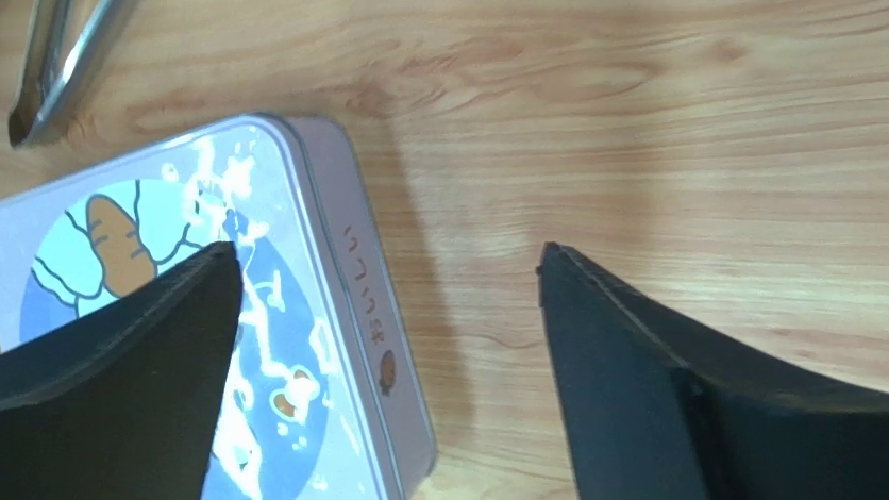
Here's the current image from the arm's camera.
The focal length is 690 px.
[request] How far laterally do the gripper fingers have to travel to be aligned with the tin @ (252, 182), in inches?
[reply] 2.2 in to the left, more or less.
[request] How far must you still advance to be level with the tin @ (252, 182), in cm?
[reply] Approx. 9.1 cm.
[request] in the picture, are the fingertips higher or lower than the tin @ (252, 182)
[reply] In the picture, the fingertips appear lower than the tin @ (252, 182).
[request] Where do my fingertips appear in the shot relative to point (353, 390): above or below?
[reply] In the shot, the fingertips are above point (353, 390).
